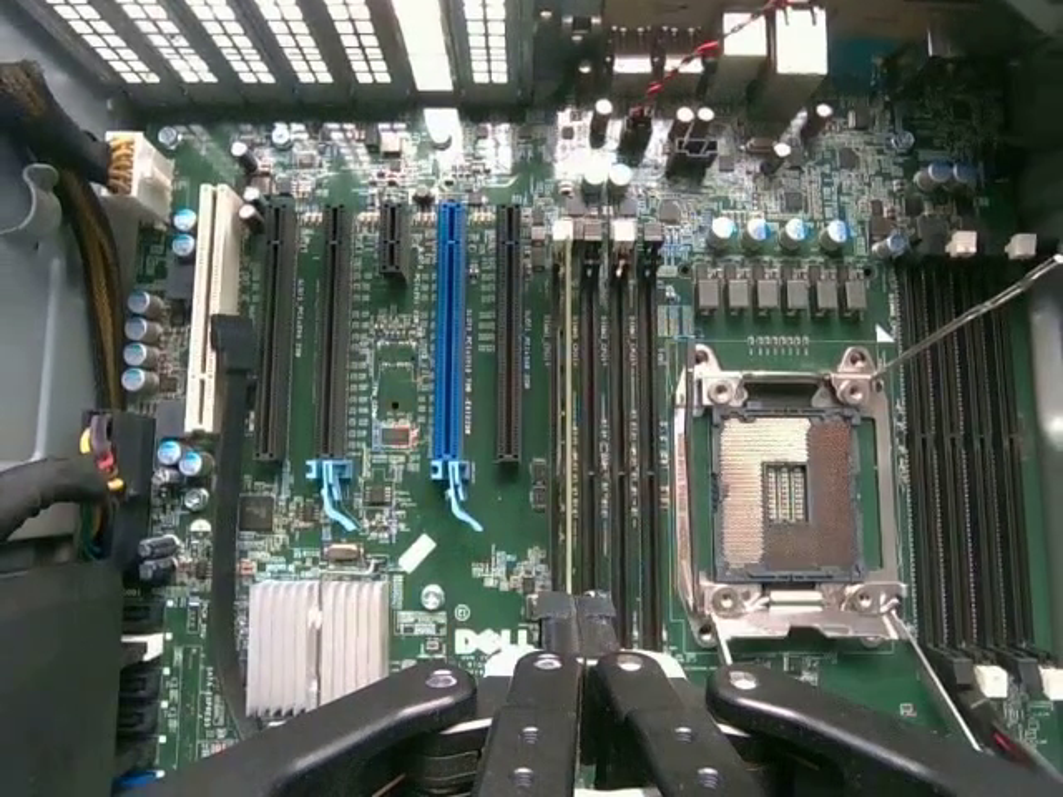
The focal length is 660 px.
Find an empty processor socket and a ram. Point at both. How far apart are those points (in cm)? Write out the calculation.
Empty processor socket: at (781, 480), depth ≈ 22.5 cm
Ram: at (567, 417), depth ≈ 22.6 cm
Difference in the image plane ≈ 7.7 cm
Depth difference = 22.6 - 22.5 = 0.1 cm
Straight-line distance = sqrt(difference in the image plane^2 + depth difference^2) = sqrt(7.7^2 + 0.1^2) = 7.7 cm
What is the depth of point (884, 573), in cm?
22.2
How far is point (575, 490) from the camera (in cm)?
22.4
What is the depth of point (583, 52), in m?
0.233
